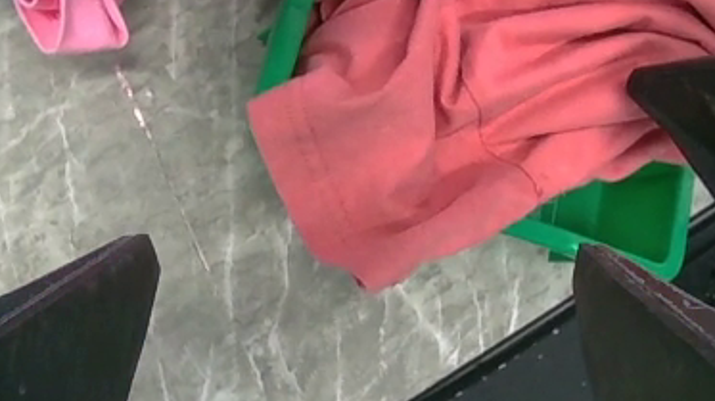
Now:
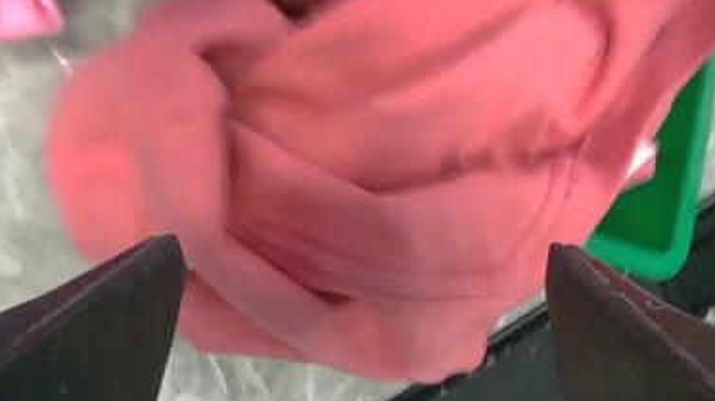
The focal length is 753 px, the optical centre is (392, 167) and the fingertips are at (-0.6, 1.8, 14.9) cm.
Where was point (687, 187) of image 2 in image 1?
[681, 198]
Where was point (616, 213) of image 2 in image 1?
[613, 226]
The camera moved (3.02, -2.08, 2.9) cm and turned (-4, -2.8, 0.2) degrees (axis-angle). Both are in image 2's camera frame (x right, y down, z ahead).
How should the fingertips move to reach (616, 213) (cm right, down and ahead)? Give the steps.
In image 1: (613, 226)
Lens distortion: small
Without the rotation = (613, 226) rotated by (4, 2.8, -0.2) degrees = (653, 173)
Parallax in y = 173 - 213 = -40 px
Pixels from centre = 173 - 167 = 6 px
Depth = (focal length * move down - pixels from centre * move ahead) / parallax = (753 * (-2.08) - 6 * 2.9) / (-40) = (-1566.24 - 17.4) / (-40) = -1583.64 / (-40) = 39.6 cm
Right of the camera = (x - centre x) * depth / focal length = (616 - 392) * 39.6 / 753 = 11.8 cm
Down from the camera = (y - centre y) * depth / focal length = (213 - 167) * 39.6 / 753 = 2.4 cm
From the fingertips = (right, down, depth) - fingertips = (11.8, 2.4, 39.6) - (-0.6, 1.8, 14.9) = (12.4, 0.6, 24.7) cm
Is that point where the fingertips would close? no
